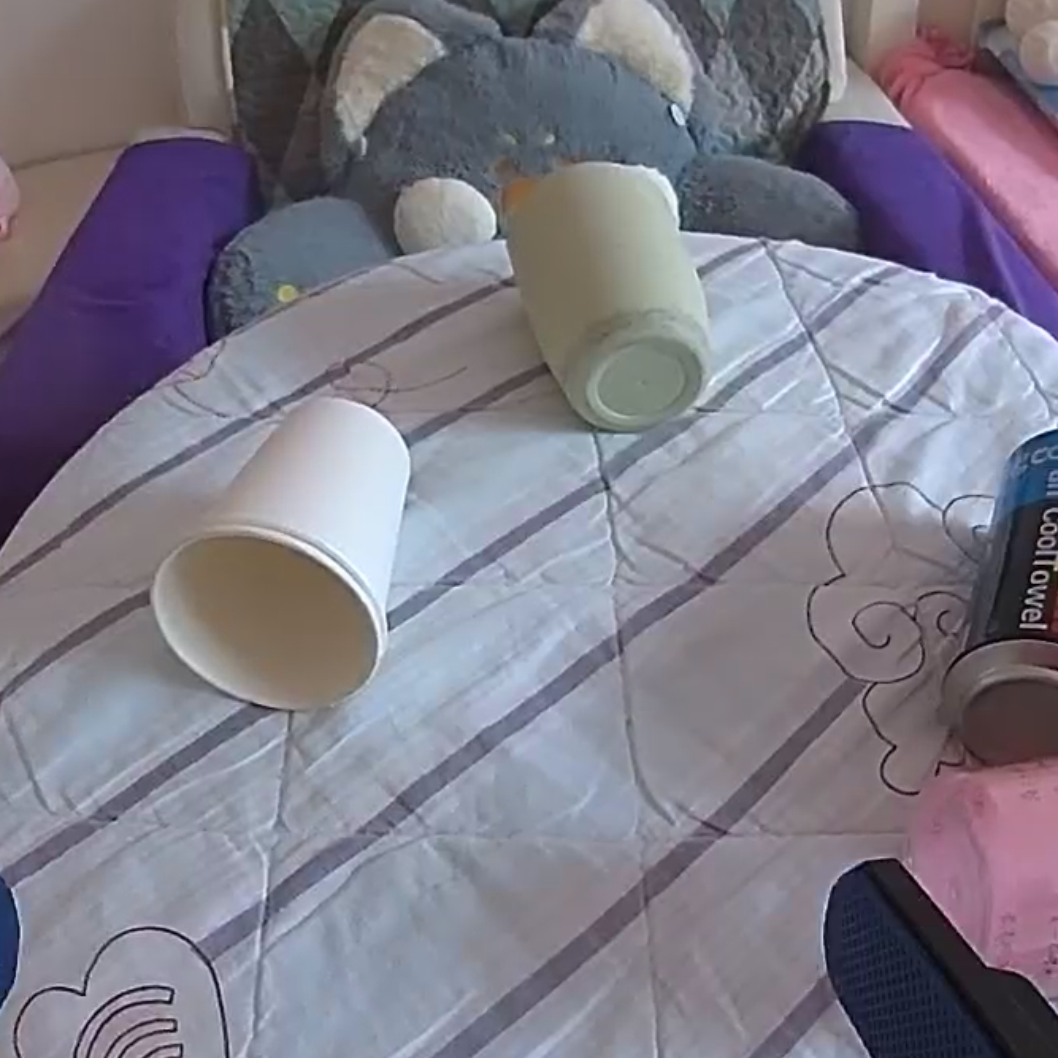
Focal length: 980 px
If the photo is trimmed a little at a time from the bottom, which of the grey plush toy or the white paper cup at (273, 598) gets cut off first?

The white paper cup

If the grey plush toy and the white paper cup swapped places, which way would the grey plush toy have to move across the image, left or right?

Left

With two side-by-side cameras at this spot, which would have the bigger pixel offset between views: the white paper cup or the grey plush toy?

The white paper cup

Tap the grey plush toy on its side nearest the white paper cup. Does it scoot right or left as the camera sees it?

Right

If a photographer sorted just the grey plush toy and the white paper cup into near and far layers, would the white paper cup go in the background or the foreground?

The foreground

